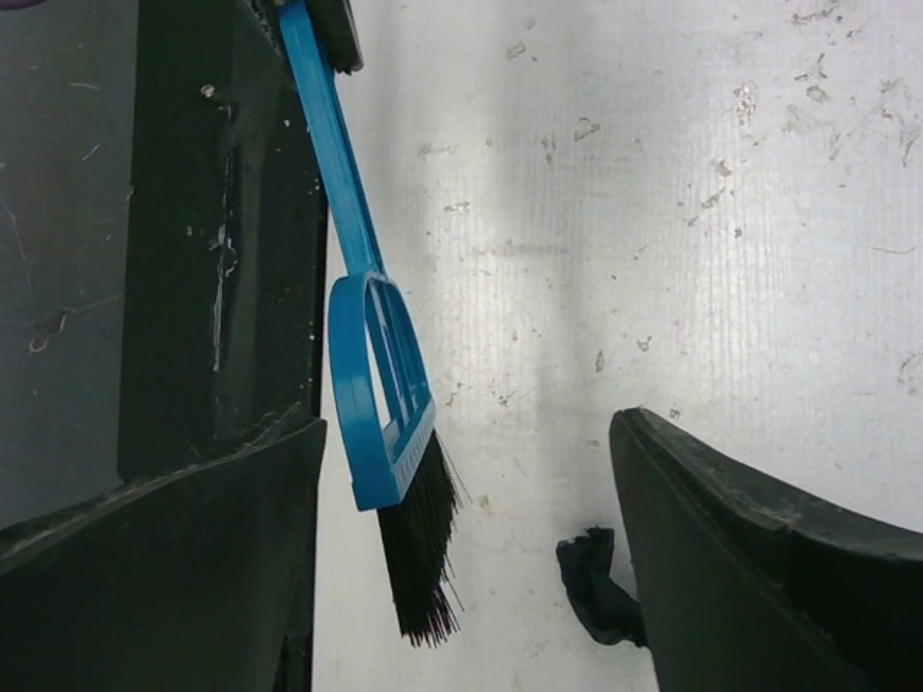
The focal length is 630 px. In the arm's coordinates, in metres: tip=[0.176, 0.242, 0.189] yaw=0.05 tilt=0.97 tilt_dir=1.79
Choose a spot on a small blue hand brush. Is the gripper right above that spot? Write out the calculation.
Small blue hand brush: pixel (397, 457)
Spot straight below the gripper: (555, 407)
Offset right in the picture ≈ -0.008 m
Offset up in the picture ≈ -0.007 m
Picture right, in the arm's axes = (cos(yaw), sin(yaw)) = (cos(0.05), sin(0.05)) = (0.999, 0.050)
Picture up, in the arm's axes = (-sin(yaw), cos(yaw)) = (-0.050, 0.999)
Move = offset right · picture right + offset up · picture up = -0.008 · (0.999, 0.050) + (-0.007) · (-0.050, 0.999) = (-0.008, -0.007) m
Target = tip + move = (0.176, 0.242) + (-0.008, -0.007) = (0.168, 0.235) m
Length of the move = √((-0.008)² + (-0.007)²) = 0.011 m
Lined up (within 0.02 m)? 0.011 < 0.02, so yes
